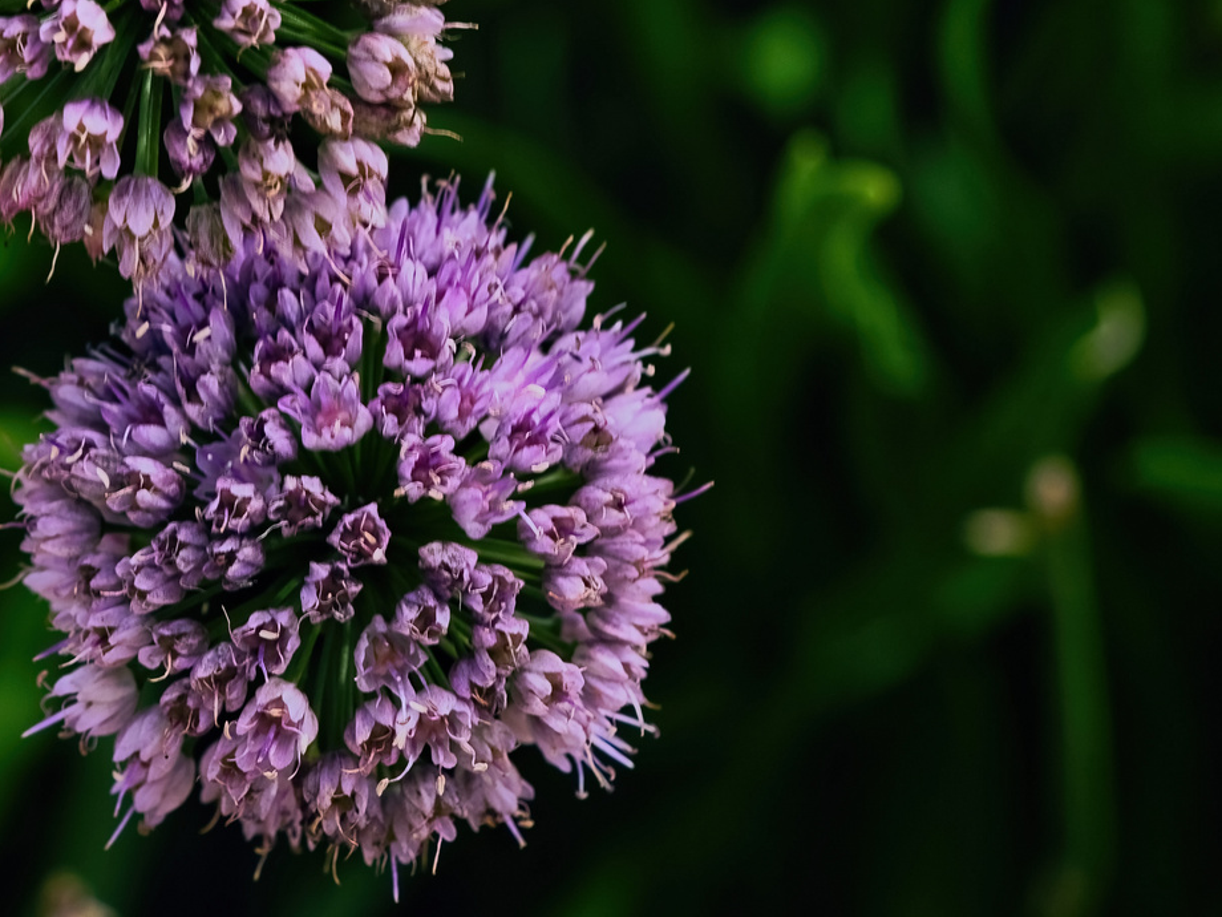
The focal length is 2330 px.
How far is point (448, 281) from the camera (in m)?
0.162
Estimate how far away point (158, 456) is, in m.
0.159
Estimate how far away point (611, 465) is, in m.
0.163
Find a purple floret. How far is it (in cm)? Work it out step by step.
Position in the image: (355, 533)
Opposite edges: (44, 722), (660, 351)
Apparent size = √((660 − 44)² + (722 − 351)²) = 719 px
True size ≈ 4.9 cm
Depth = focal length × true size / apparent size = 2330 × 4.9 / 719 = 15.9 cm
